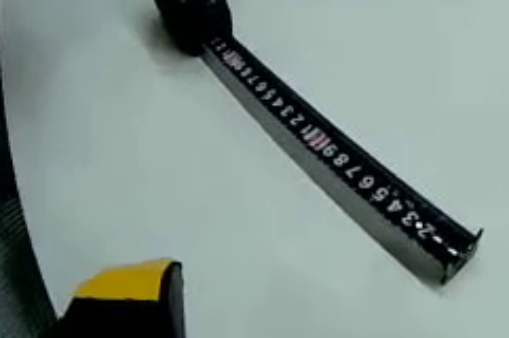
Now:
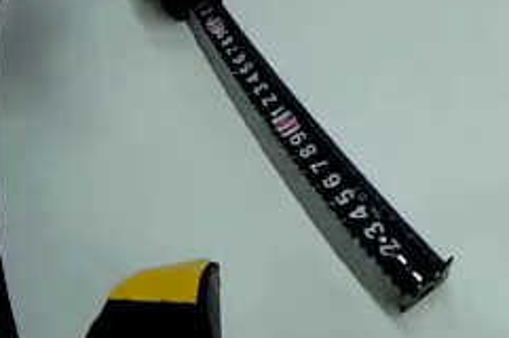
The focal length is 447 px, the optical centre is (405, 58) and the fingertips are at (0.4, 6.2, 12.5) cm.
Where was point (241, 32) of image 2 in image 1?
[259, 63]
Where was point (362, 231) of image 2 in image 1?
[399, 220]
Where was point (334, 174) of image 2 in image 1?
[368, 176]
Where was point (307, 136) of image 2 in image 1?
[338, 147]
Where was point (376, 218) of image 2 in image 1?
[411, 208]
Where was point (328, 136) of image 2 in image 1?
[357, 145]
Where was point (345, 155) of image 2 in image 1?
[375, 159]
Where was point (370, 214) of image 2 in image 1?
[405, 205]
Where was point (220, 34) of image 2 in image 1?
[238, 66]
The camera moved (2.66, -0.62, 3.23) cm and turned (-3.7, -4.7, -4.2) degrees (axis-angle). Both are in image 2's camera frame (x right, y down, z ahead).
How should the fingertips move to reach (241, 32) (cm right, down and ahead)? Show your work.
Match in image 1: (259, 63)
Lens distortion: small
With the camera's turn undone = (259, 63) rotated by (3.7, 4.7, 4.2) degrees = (299, 25)
Disparity in x = 299 - 241 = 58 px
Pixels from centre = 299 - 405 = -106 px
Depth = (focal length · move right - pixels from centre · move ahead) / disparity = (447 · 2.66 - (-106) · 3.23) / 58 = (1189.02 - (-342.38)) / 58 = 1531.4 / 58 = 26.4 cm
Right of the camera ≈ -10.1 cm
Down from the camera ≈ -1.6 cm
From the fingertips = (right, down, depth) - fingertips = (-10.1, -1.6, 26.4) - (0.4, 6.2, 12.5) = (-10.5, -7.8, 13.9) cm
Between the fingers? no
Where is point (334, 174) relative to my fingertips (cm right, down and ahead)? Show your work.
Match in image 1: (368, 176)
Lens distortion: small
With the camera's turn undone = (368, 176) rotated by (3.7, 4.7, 4.2) degrees = (398, 144)
Disparity in x = 398 - 334 = 64 px
Pixels from centre = 398 - 405 = -7 px
Depth = (focal length · move right - pixels from centre · move ahead) / disparity = (447 · 2.66 - (-7) · 3.23) / 64 = (1189.02 - (-22.61)) / 64 = 1211.63 / 64 = 18.9 cm
Right of the camera ≈ -3.1 cm
Down from the camera ≈ 5.1 cm
From the fingertips = (right, down, depth) - fingertips = (-3.1, 5.1, 18.9) - (0.4, 6.2, 12.5) = (-3.5, -1.1, 6.4) cm
Between the fingers? no
